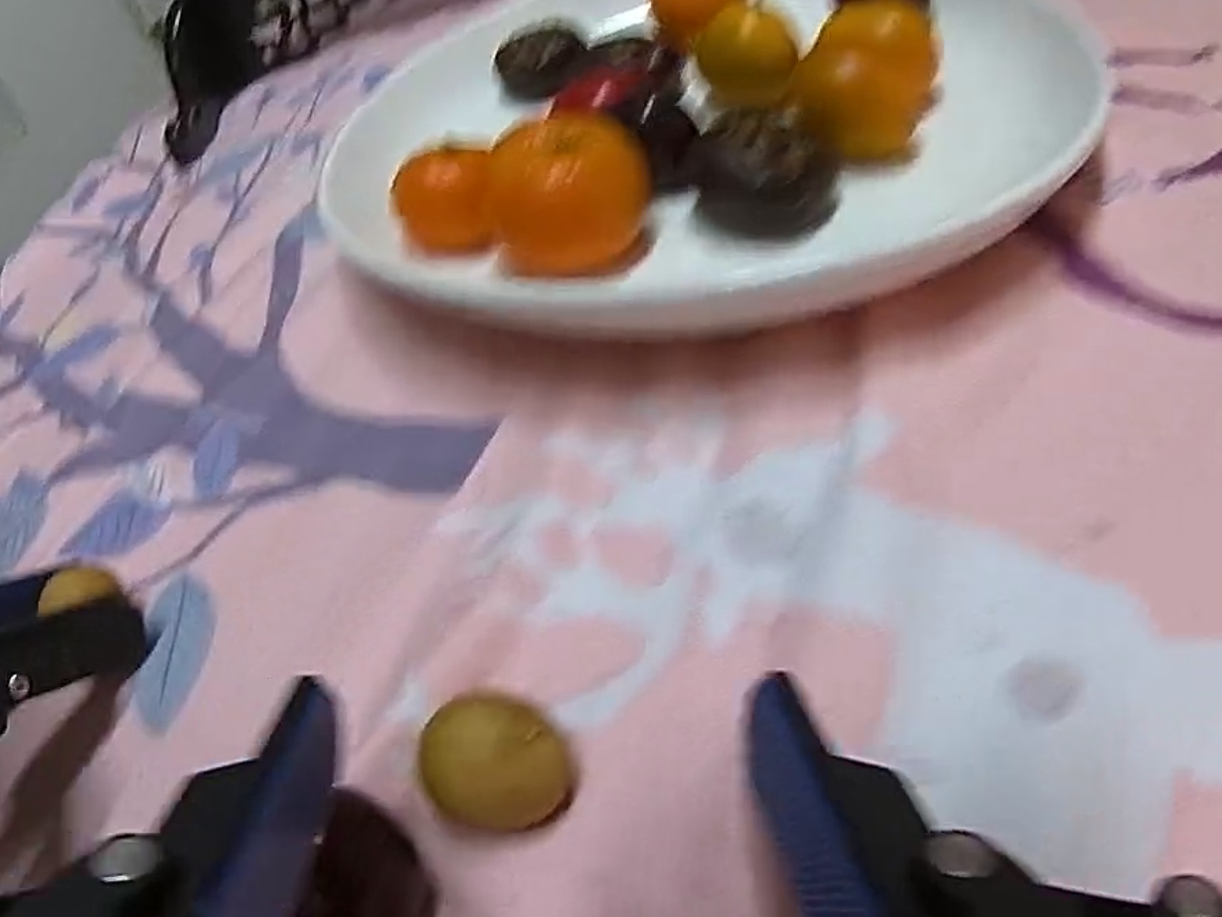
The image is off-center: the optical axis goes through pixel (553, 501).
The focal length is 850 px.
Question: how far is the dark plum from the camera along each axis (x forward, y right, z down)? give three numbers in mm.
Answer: 122, -28, 67

